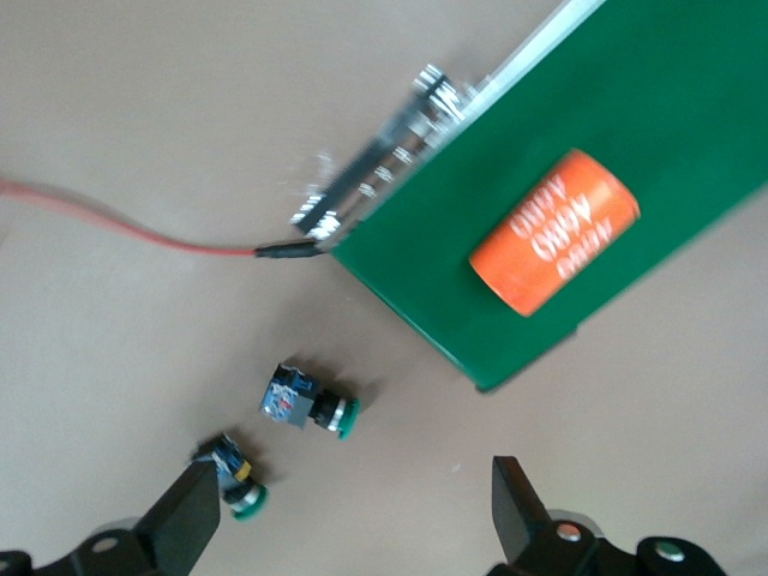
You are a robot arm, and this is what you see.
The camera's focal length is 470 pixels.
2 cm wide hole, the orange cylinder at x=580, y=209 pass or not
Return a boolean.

false

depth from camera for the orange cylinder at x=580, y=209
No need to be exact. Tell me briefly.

The range from the camera to the orange cylinder at x=580, y=209 is 24 cm.

